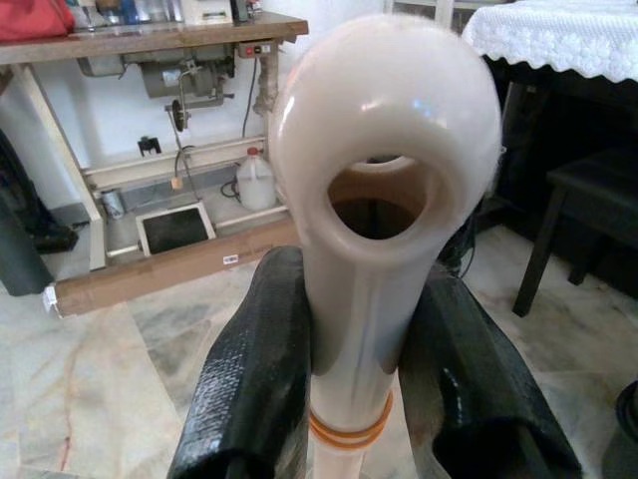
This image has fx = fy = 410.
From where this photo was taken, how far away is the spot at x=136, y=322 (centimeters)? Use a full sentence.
The z-distance from the camera to the spot at x=136, y=322 is 117.5 centimeters.
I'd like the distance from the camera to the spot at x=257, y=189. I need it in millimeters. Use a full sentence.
The camera is separated from the spot at x=257, y=189 by 1536 millimeters.
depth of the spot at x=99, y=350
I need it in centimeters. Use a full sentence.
The spot at x=99, y=350 sits 110.0 centimeters from the camera.
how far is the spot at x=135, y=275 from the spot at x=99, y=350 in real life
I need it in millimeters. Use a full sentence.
A string stretched from the spot at x=99, y=350 to the spot at x=135, y=275 would measure 231 millimeters.
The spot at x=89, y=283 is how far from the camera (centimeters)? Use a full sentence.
The camera sees the spot at x=89, y=283 at a depth of 118.4 centimeters.
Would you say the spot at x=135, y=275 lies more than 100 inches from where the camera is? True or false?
False.
